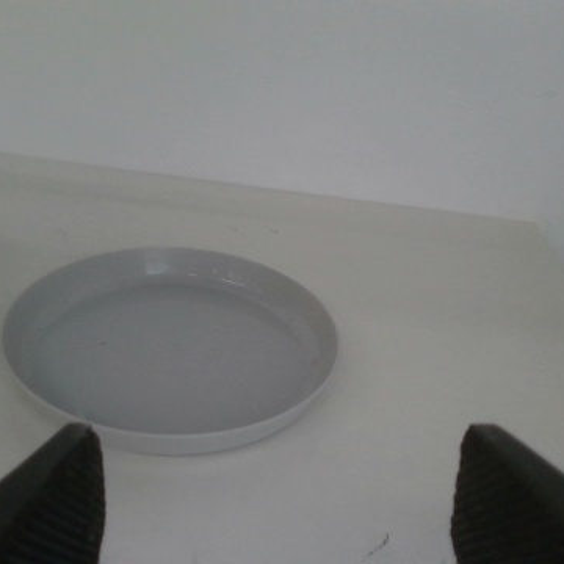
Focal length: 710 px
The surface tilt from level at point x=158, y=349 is 2°.
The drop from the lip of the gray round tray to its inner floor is 1.6 cm.
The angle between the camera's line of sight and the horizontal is 30°.
